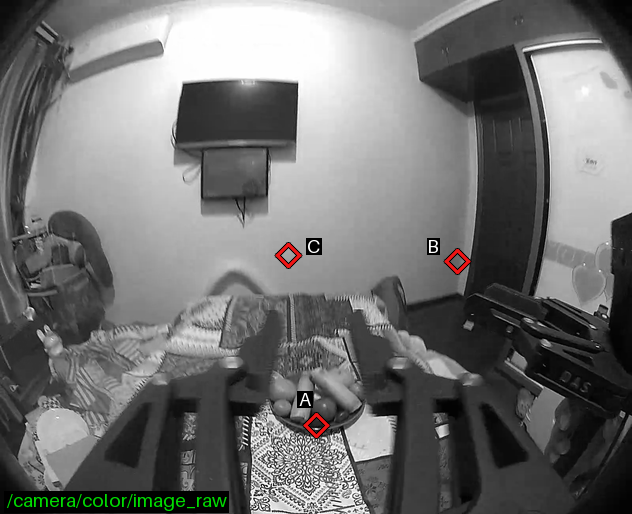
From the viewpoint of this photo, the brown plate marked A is 35.1 cm away.
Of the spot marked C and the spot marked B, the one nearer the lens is the spot marked C.
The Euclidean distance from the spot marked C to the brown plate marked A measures 125.0 cm.
